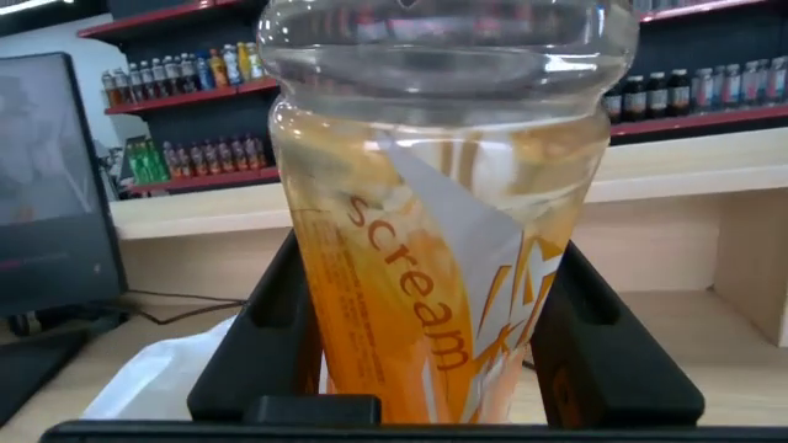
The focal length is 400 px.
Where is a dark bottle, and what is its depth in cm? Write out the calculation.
Pixel: (633, 115)
Endpoints: (633, 121), (635, 77)
Apparent size = √((635 - 633)² + (121 - 77)²) = 44 px
Real size ≈ 17.4 cm
Depth = focal length × real size / apparent size = 400 × 17.4 / 44 = 158.2 cm
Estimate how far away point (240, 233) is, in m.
0.540
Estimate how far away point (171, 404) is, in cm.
23.9
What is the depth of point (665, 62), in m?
1.653
